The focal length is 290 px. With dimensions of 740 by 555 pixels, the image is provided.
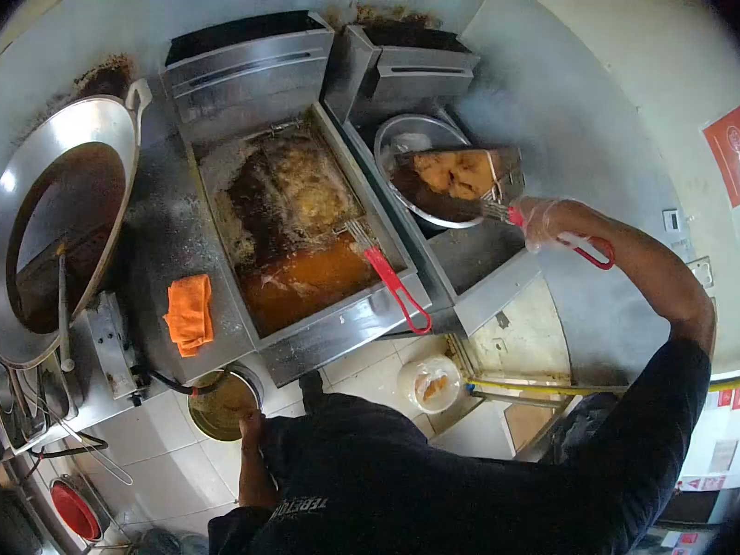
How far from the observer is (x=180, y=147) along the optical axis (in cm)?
60.7

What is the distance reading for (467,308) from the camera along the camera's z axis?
671 millimetres

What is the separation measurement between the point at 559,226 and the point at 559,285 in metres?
0.741

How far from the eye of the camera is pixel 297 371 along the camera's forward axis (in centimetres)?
54.5

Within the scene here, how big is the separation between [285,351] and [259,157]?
1.647 feet

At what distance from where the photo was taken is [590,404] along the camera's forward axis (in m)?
0.689

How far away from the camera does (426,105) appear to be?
810 millimetres

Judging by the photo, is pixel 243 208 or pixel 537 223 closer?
pixel 537 223

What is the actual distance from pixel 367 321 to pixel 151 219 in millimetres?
631

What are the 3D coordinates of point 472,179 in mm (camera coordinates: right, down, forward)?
(250, -239, 637)

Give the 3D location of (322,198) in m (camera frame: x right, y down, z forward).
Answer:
(-0.121, -0.202, 0.699)

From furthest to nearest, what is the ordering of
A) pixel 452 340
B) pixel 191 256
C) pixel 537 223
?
pixel 452 340 → pixel 191 256 → pixel 537 223

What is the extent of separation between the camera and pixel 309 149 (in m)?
0.719

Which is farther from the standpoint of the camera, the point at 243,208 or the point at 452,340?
the point at 452,340

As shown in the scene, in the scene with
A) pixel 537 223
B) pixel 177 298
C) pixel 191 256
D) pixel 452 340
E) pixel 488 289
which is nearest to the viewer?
pixel 537 223

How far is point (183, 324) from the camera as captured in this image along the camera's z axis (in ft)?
1.699

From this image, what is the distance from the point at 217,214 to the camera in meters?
0.617

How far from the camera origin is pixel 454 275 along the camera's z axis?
2.589 feet

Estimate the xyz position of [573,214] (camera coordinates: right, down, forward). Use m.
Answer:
(0.252, -0.078, 0.280)

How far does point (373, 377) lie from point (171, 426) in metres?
1.121

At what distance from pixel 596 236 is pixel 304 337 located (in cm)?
53.3

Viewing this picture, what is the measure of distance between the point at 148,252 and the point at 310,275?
444 millimetres

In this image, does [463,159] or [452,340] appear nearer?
[463,159]
